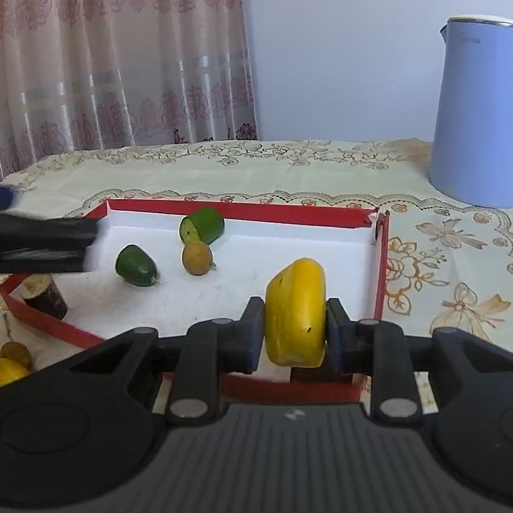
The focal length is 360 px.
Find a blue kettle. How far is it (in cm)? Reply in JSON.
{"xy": [497, 111], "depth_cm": 35.3}
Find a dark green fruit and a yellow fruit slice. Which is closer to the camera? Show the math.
Dark green fruit: at (136, 266), depth ≈ 28.1 cm
Yellow fruit slice: at (296, 313), depth ≈ 12.0 cm
Comparison: 12.0 < 28.1
Closer to the camera: yellow fruit slice
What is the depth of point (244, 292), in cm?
28.4
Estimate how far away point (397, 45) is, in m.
1.028
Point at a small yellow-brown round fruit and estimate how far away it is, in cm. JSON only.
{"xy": [197, 257], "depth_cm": 29.2}
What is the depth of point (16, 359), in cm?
18.7
